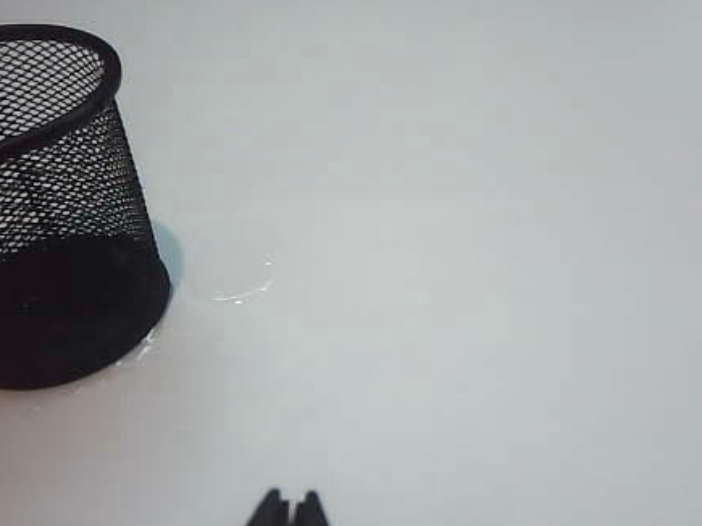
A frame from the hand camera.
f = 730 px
The spot at (129, 404) to the spot at (691, 391), how far, in centimeters? Answer in a sentence.

A string stretched from the spot at (129, 404) to the spot at (691, 391) would measure 19.2 cm.

Give the 3D distance separating the spot at (447, 217) and the spot at (58, 413). Give it in centimeters. Answer in a sentence.

The 3D distance between the spot at (447, 217) and the spot at (58, 413) comes to 17.5 cm.

The spot at (539, 460) from the spot at (439, 104), distance, in centimeters? Answer in a sentence.

The spot at (439, 104) lies at a distance from the spot at (539, 460) of about 22.4 cm.

